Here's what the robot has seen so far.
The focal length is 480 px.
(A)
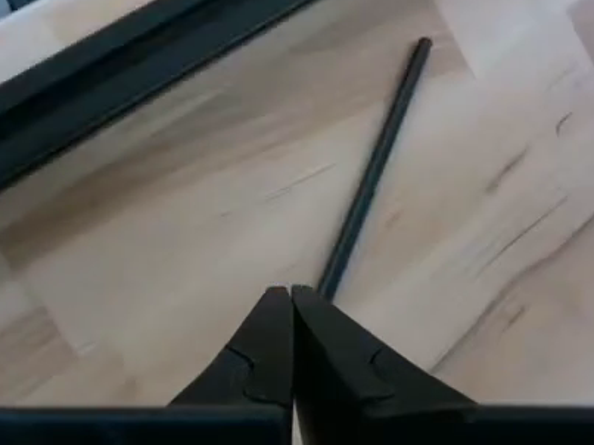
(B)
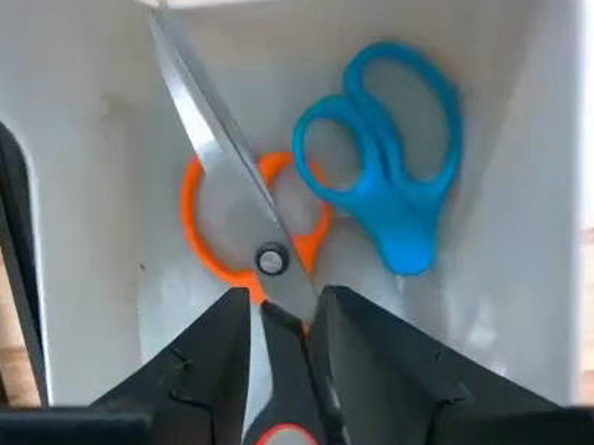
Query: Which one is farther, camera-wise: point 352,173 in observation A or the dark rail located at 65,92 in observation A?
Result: Point 352,173 in observation A is farther.
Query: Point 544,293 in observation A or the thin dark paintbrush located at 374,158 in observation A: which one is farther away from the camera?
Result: That would be point 544,293 in observation A.
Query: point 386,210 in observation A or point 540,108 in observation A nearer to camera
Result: Point 386,210 in observation A is the nearer one.
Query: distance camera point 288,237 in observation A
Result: Roughly 16.0 centimetres.
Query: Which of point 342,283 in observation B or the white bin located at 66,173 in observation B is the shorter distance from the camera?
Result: I'd say the white bin located at 66,173 in observation B.
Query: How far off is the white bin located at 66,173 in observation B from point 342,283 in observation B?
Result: Looks like 10.5 centimetres.
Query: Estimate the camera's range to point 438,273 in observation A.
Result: Its depth is about 18.2 centimetres.
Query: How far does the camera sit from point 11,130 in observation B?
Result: 12.6 centimetres from the camera.
